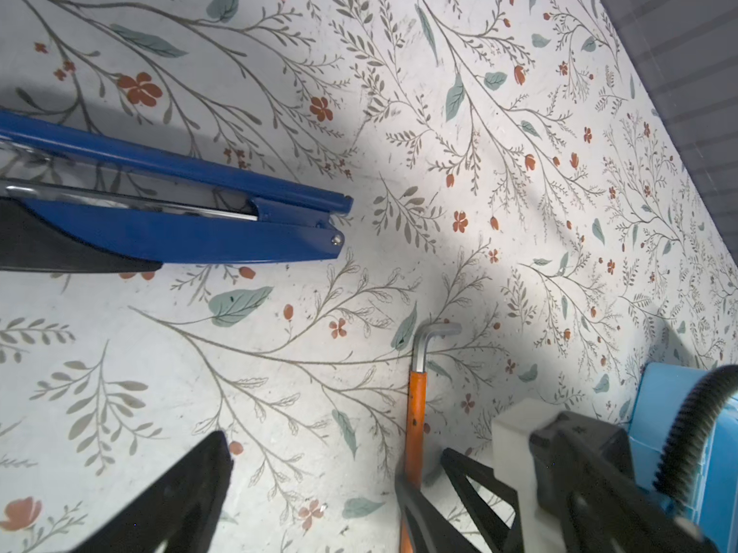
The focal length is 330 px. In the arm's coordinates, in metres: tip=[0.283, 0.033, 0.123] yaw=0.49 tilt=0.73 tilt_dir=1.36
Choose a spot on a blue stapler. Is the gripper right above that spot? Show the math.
Blue stapler: at (35, 226)
Where the gripper would land: (290, 370)
Gap right in the picture ≈ -0.100 m
Gap up in the picture ≈ 0.066 m
Picture right, in the arm's axes = (cos(yaw), sin(yaw)) = (cos(0.49), sin(0.49)) = (0.882, 0.471)
Picture up, in the arm's axes = (-sin(yaw), cos(yaw)) = (-0.471, 0.882)
Move = gap right × picture right + gap up × picture up = -0.100 × (0.882, 0.471) + 0.066 × (-0.471, 0.882) = (-0.119, 0.011) m
New position = tip + move = (0.283, 0.033) + (-0.119, 0.011) = (0.164, 0.044) m
Length of the move = √((-0.119)² + 0.011²) = 0.120 m
Lined up (within 0.02 m)? 0.120 ≥ 0.02, so no
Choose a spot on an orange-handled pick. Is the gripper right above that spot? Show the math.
Orange-handled pick: at (440, 329)
Where the gripper would land: (290, 370)
Gap right in the picture ≈ 0.111 m
Gap up in the picture ≈ 0.015 m
Picture right, in the arm's axes = (cos(yaw), sin(yaw)) = (cos(0.49), sin(0.49)) = (0.882, 0.471)
Picture up, in the arm's axes = (-sin(yaw), cos(yaw)) = (-0.471, 0.882)
Move = gap right × picture right + gap up × picture up = 0.111 × (0.882, 0.471) + 0.015 × (-0.471, 0.882) = (0.091, 0.066) m
New position = tip + move = (0.283, 0.033) + (0.091, 0.066) = (0.374, 0.099) m
Length of the move = √(0.091² + 0.066²) = 0.112 m
Lined up (within 0.02 m)? 0.112 ≥ 0.02, so no
